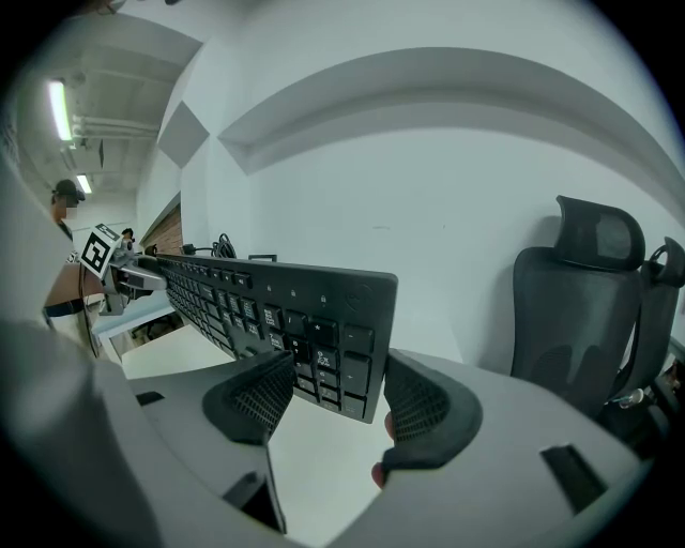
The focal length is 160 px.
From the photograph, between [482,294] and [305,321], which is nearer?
[305,321]

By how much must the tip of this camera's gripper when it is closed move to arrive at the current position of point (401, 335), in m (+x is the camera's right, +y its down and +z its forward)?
(0.169, 0.121, 0.298)

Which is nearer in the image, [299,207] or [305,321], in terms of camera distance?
[305,321]

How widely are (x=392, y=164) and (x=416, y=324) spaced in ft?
1.552

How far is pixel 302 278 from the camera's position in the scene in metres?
0.077

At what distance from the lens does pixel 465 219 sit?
35.9 centimetres

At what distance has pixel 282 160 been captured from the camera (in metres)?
0.529

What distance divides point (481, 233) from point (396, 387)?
47.0 cm

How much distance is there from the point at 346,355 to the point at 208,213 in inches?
27.84

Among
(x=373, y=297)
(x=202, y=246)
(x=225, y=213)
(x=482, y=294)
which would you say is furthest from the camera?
(x=225, y=213)

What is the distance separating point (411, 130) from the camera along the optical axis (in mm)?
351

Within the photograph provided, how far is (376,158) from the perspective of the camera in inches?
16.20

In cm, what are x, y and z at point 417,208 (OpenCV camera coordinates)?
(20.9, -17.3, 40.2)

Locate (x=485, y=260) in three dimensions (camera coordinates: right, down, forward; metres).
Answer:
(0.392, -0.029, 0.355)

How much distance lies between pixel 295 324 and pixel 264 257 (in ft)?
2.084

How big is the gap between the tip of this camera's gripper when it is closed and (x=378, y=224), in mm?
412

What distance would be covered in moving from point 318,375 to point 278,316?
0.146 ft

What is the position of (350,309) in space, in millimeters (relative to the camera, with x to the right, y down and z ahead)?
(4, 17, 72)

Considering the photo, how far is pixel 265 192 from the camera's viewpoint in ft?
1.930

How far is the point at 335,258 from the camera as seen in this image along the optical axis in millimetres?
529

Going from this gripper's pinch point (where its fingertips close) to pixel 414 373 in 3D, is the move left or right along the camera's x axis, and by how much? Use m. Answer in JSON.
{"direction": "right", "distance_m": 0.038}

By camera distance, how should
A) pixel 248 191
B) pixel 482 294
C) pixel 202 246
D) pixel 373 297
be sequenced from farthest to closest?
pixel 248 191 > pixel 202 246 > pixel 482 294 > pixel 373 297

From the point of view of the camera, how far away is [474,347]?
1.314 ft

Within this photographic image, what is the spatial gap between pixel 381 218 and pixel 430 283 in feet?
0.765

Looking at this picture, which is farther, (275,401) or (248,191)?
(248,191)

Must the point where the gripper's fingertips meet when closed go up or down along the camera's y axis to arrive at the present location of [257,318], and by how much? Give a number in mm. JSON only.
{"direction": "up", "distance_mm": 22}

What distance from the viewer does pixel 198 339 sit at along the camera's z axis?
353 mm
